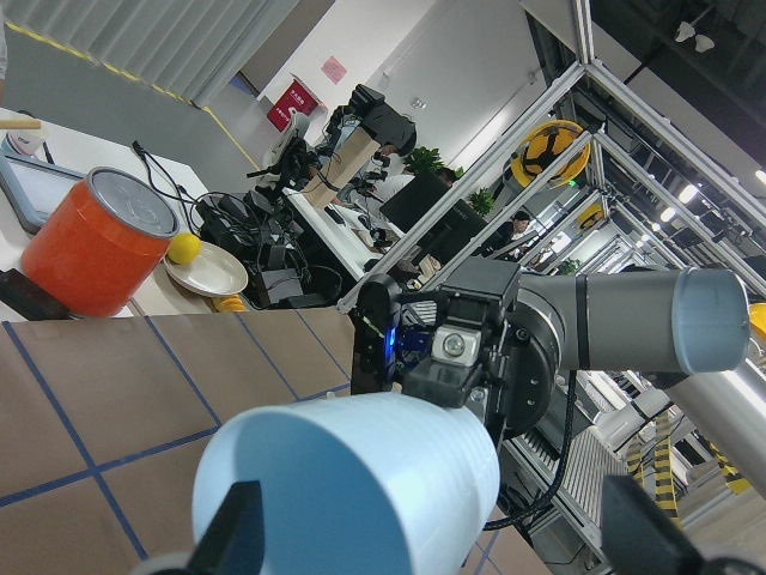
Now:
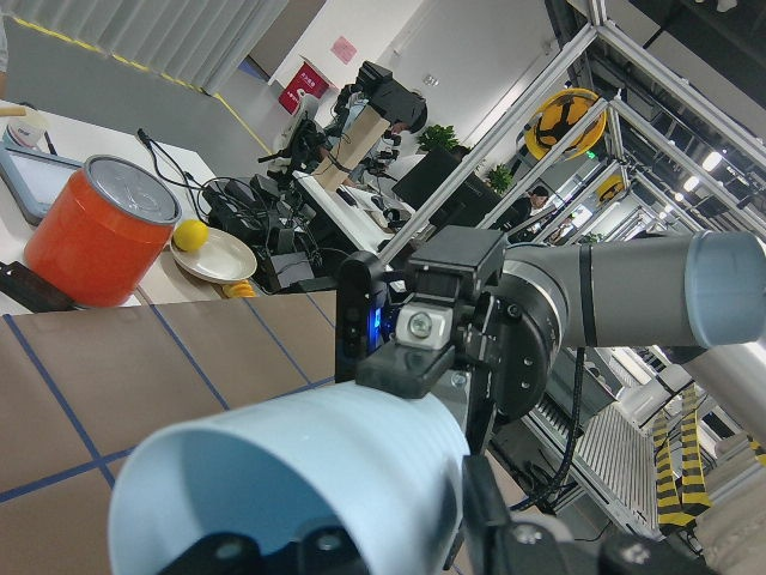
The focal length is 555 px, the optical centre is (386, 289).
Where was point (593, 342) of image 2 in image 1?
[586, 365]
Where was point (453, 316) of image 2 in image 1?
[481, 338]
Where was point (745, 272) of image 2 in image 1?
[724, 307]
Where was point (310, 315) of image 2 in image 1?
[299, 331]
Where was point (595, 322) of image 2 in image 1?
[589, 347]
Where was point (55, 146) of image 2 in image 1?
[53, 156]
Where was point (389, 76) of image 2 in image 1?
[382, 99]
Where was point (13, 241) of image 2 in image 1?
[10, 248]
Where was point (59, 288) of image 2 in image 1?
[55, 296]
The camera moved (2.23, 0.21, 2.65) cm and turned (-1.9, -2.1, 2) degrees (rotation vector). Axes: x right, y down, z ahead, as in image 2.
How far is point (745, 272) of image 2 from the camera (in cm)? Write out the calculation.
In image 1: (724, 307)
Lens distortion: small
With the camera's turn undone = (724, 307) rotated by (1.9, 2.1, -2) degrees = (753, 276)
Disparity in x = 753 - 745 = 8 px, too small to triangulate
Depth: about 33.9 cm
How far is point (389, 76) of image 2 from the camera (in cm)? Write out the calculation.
In image 1: (382, 99)
Lens distortion: small
With the camera's turn undone = (382, 99) rotated by (1.9, 2.1, -2) degrees = (395, 78)
Disparity in x = 395 - 389 = 6 px, too small to triangulate
Depth: about 225.1 cm
